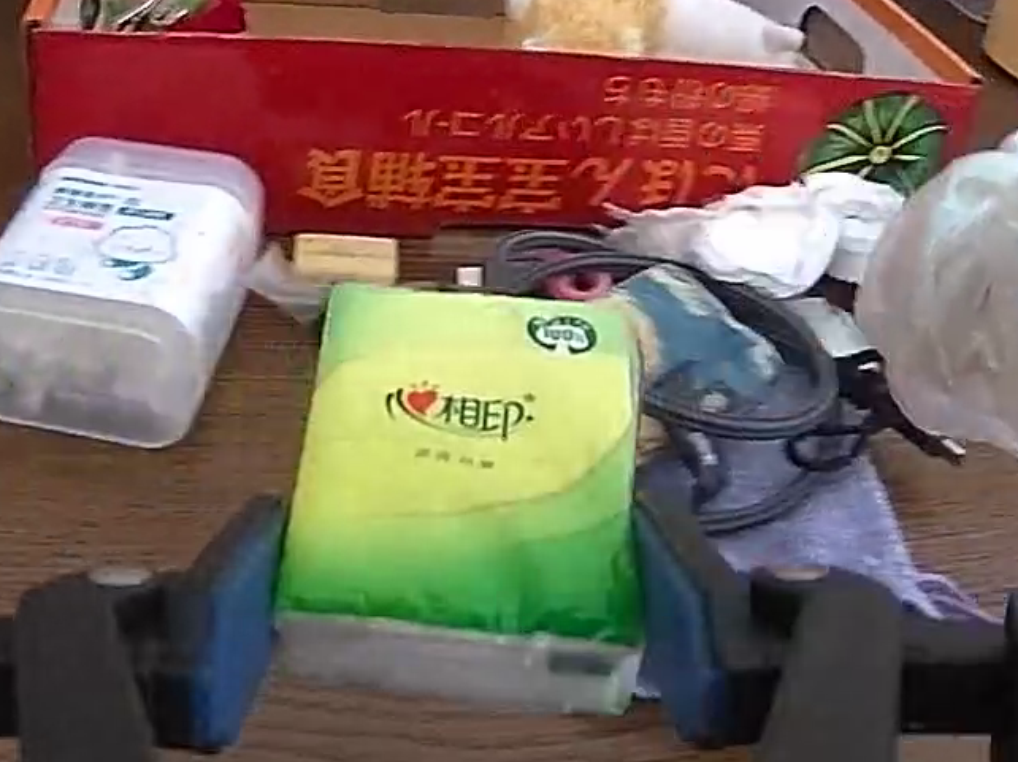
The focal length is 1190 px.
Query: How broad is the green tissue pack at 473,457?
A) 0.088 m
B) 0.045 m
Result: B
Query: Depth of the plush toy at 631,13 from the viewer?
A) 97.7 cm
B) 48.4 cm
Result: B
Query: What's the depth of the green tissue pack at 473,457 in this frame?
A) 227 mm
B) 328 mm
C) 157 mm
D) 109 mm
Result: C
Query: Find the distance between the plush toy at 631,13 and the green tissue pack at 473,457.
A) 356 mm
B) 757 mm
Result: A
